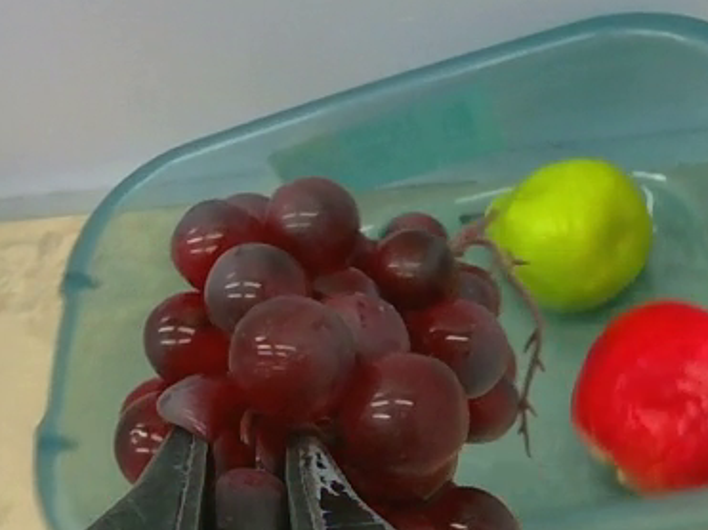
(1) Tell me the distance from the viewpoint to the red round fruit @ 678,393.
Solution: Estimated at 31 cm.
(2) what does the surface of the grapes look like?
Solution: they're smooth and glossy, with bright white reflections and a slightly cloudy look in places.
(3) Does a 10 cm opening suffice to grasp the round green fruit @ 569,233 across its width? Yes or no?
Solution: yes
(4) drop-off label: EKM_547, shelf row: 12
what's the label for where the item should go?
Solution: EKM_547
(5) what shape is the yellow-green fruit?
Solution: roundish, almost a ball
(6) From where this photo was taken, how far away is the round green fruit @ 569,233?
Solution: It's about 37 cm away.
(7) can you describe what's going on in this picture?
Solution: a clear teal plastic container holds a bunch of dark red grapes, a yellow-green citrus-looking fruit and a bright red round fruit. dark gripper fingers reach in from the bottom edge, right at the grapes. the container sits in front of a pale, plain background.
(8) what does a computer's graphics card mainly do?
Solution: renders images for the display
